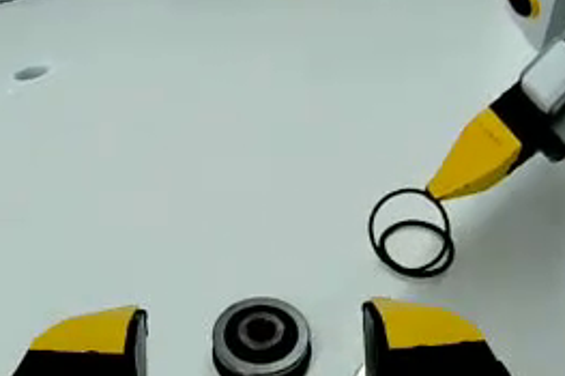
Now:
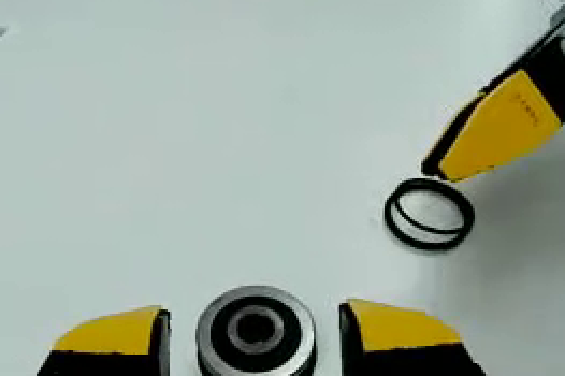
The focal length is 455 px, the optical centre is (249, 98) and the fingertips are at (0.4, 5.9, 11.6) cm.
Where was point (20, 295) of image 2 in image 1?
[62, 299]
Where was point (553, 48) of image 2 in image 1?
[517, 87]
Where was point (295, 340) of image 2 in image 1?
[292, 340]
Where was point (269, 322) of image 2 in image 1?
[272, 325]
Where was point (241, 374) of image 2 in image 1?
[248, 366]
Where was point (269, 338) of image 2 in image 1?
[272, 338]
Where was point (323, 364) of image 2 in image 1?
[317, 361]
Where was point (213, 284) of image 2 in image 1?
[228, 296]
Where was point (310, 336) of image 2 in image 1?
[305, 337]
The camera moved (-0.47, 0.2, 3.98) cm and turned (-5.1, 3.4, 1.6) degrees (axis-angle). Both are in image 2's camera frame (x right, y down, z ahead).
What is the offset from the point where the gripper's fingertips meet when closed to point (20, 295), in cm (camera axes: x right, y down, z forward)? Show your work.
Match in image 1: (62, 299)
Lens distortion: significant, but it mostly cancels in the depth
Corrected for the turn = (62, 299) rotated by (5.1, -3.4, -1.6) degrees = (42, 262)
Shift in y = 262 - 295 = -33 px
Pixels from centre = 262 - 98 = 164 px
Depth = (focal length × move down - pixels from centre × move ahead) / shift = (455 × 0.2 - 164 × 3.98) / (-33) = (91 - 652.72) / (-33) = -561.72 / (-33) = 17.0 cm
Right of the camera ≈ -10.1 cm
Down from the camera ≈ 8.7 cm
From the fingertips = (right, down, depth) - fingertips = (-10.1, 8.7, 17.0) - (0.4, 5.9, 11.6) = (-10.5, 2.8, 5.4) cm
Is that point where the fingertips would close? no
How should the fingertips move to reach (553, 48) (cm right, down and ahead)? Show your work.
Match in image 1: (517, 87)
Lens distortion: too large to triangulate
Depth by eye ≈ 14.5 cm
Right of the camera ≈ 11.6 cm
Down from the camera ≈ -1.9 cm
From the fingertips = (right, down, depth) - fingertips = (11.6, -1.9, 14.5) - (0.4, 5.9, 11.6) = (11.2, -7.8, 2.9) cm
Is that point where the fingertips would close? no
